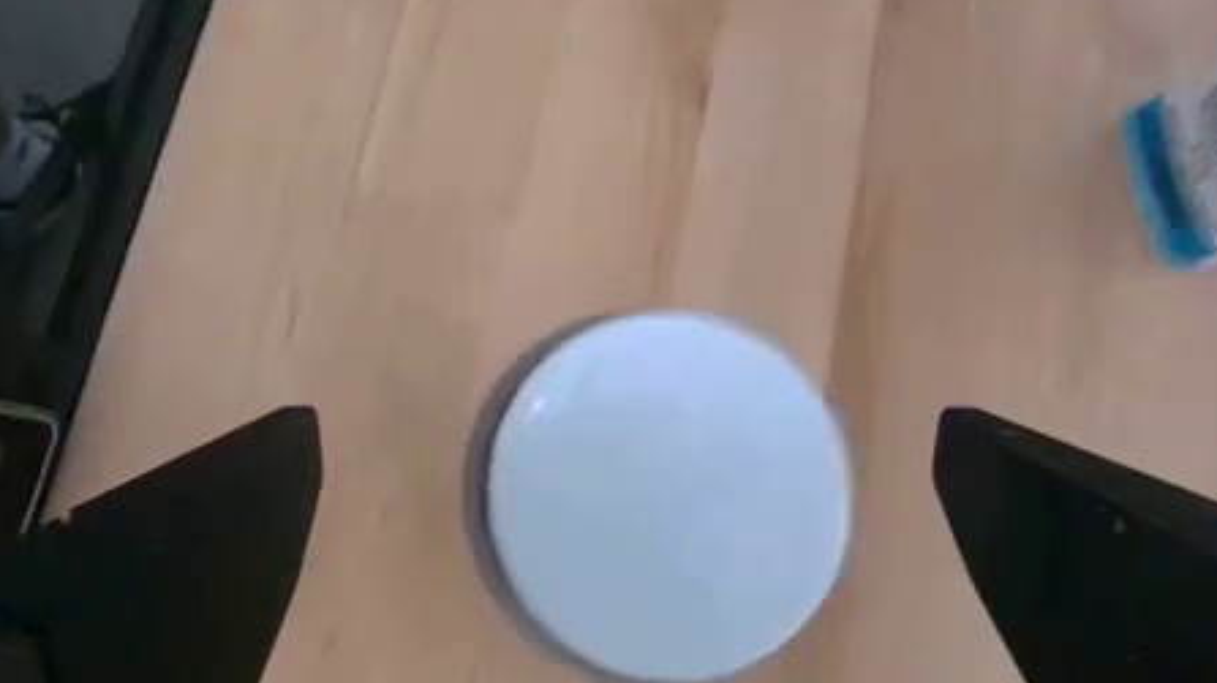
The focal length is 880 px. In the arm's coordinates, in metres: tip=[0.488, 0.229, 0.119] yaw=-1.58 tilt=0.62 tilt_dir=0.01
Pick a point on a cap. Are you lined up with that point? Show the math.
Cap: at (662, 493)
Spot straight below the gripper: (635, 445)
Offset right in the image ~ 0.004 m
Offset up in the image ~ -0.006 m
Image right, in the arm's axes = (cos(yaw), sin(yaw)) = (cos(-1.58), sin(-1.58)) = (-0.009, -1.000)
Image up, in the arm's axes = (-sin(yaw), cos(yaw)) = (1.000, -0.009)
Move = offset right * image right + offset up * image up = 0.004 * (-0.009, -1.000) + (-0.006) * (1.000, -0.009) = (-0.006, -0.004) m
New position = tip + move = (0.488, 0.229) + (-0.006, -0.004) = (0.482, 0.225) m
Distance to move = sqrt((-0.006)**2 + (-0.004)**2) = 0.007 m
Lined up (within 0.02 m)? 0.007 < 0.02, so yes
